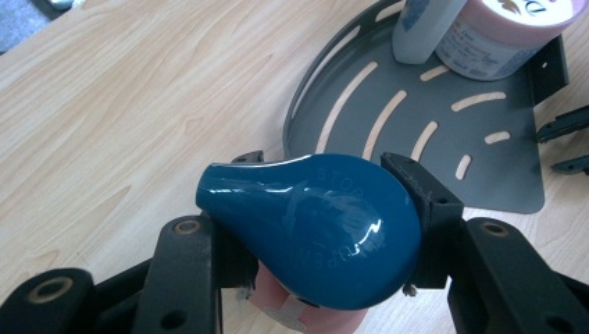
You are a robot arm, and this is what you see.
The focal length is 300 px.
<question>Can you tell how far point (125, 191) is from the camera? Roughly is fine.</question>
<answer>25 centimetres</answer>
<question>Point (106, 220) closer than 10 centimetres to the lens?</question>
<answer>no</answer>
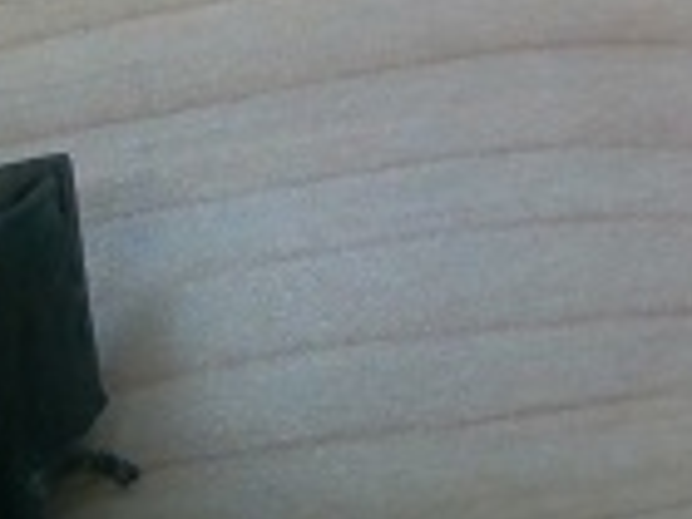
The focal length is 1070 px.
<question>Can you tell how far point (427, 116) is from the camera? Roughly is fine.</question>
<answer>11 centimetres</answer>
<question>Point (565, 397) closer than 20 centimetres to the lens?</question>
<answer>yes</answer>
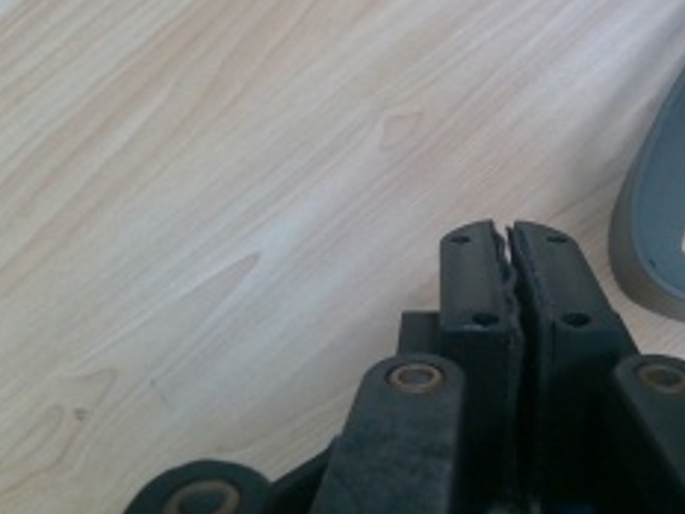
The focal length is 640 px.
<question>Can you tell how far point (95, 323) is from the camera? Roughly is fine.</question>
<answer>27 centimetres</answer>
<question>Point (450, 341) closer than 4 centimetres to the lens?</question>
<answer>no</answer>
